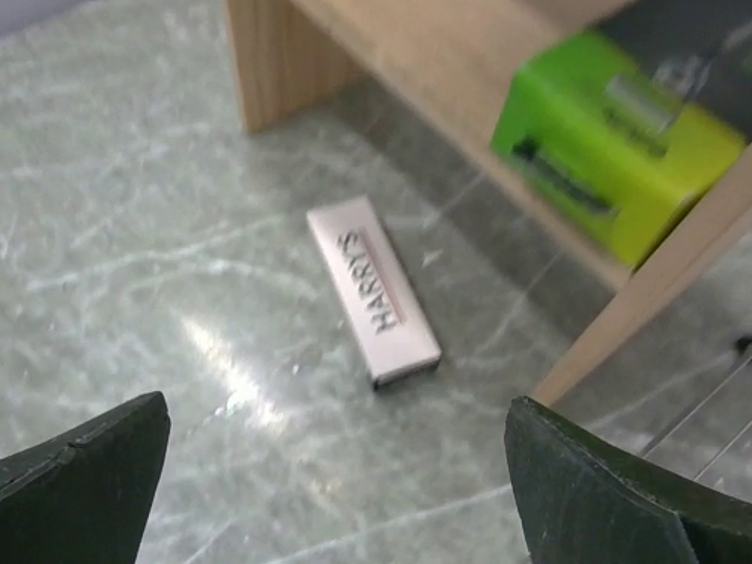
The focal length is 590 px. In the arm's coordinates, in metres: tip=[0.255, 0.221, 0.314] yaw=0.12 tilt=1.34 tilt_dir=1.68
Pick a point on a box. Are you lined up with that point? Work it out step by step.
Box: at (623, 121)
Going straight down, the gripper lands at: (340, 553)
Gap right in the image ~ 0.124 m
Gap up in the image ~ 0.147 m
Image right, in the arm's axes = (cos(yaw), sin(yaw)) = (cos(0.12), sin(0.12)) = (0.993, 0.120)
Image up, in the arm's axes = (-sin(yaw), cos(yaw)) = (-0.120, 0.993)
Move = gap right * image right + gap up * image up = 0.124 * (0.993, 0.120) + 0.147 * (-0.120, 0.993) = (0.105, 0.161) m
Target = tip + move = (0.255, 0.221) + (0.105, 0.161) = (0.360, 0.382) m
Distance to move = sqrt(0.105**2 + 0.161**2) = 0.192 m
Lined up (within 0.02 m)? 0.192 >= 0.02, so no
